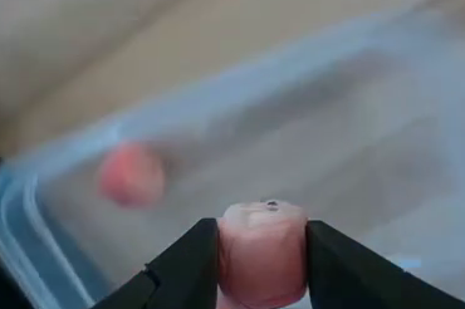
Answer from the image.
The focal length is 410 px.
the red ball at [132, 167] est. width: 3.3 centimeters
